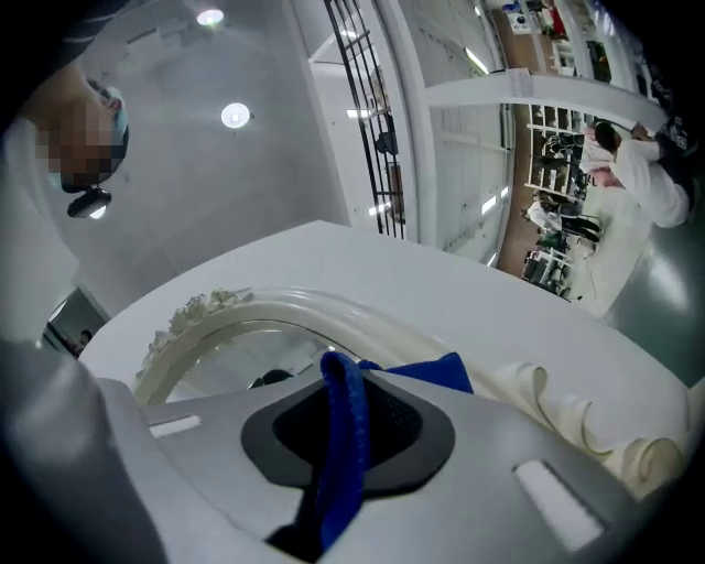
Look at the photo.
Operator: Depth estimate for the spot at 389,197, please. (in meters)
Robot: 2.79 metres
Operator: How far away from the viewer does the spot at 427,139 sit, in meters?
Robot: 1.54 metres
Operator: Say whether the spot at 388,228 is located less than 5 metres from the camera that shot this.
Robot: yep
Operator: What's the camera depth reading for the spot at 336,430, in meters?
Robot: 0.07 metres
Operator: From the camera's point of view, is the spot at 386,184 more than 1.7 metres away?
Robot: yep
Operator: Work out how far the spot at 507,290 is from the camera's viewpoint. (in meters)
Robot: 0.20 metres
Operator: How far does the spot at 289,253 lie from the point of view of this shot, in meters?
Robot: 0.49 metres
